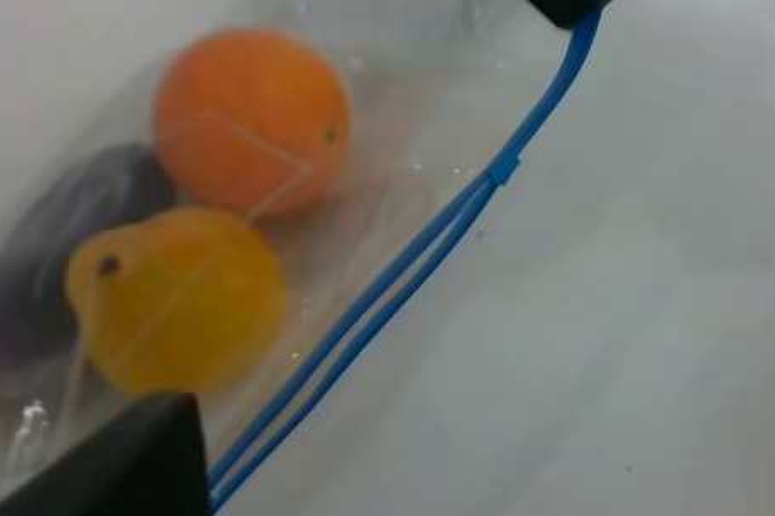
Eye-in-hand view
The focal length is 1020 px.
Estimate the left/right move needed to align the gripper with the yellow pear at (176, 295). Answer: Around 131 mm to the left.
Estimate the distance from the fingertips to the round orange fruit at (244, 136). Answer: 343 mm away.
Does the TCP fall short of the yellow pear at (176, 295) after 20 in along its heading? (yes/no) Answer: No
